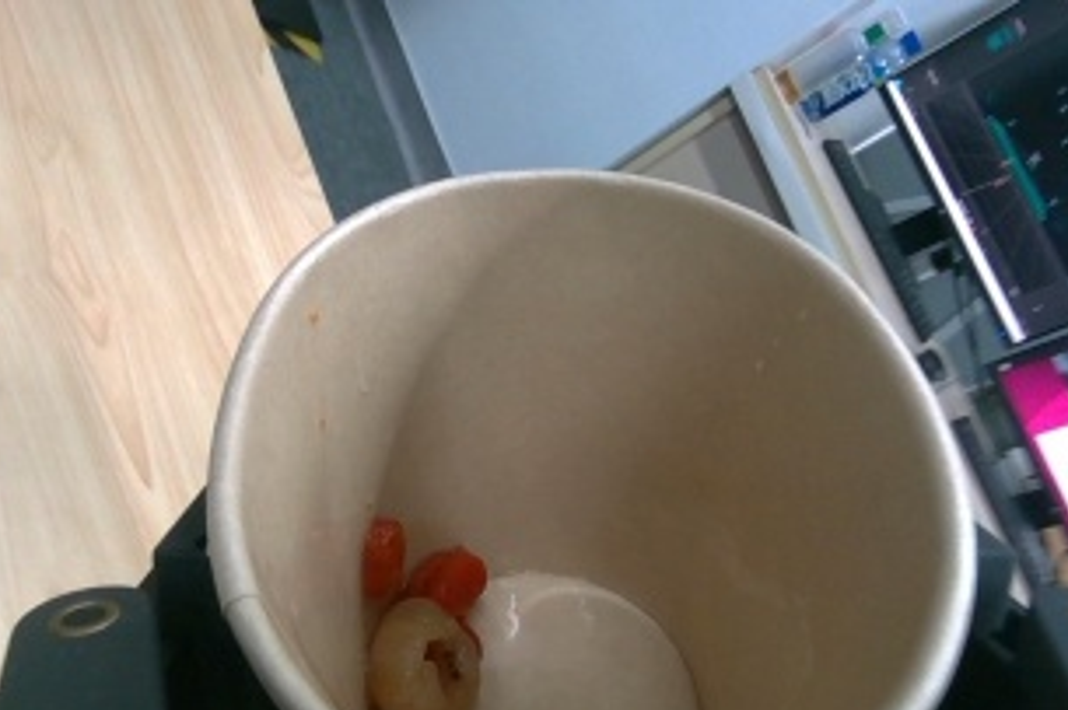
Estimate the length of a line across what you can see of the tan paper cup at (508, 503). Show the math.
Physical size ~ 7.1 cm
Edges: (211, 503), (961, 503)
Apparent size = 961 - 211 = 750 px
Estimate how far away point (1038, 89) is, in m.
1.419
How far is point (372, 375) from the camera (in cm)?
10.5
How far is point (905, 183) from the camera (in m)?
1.815
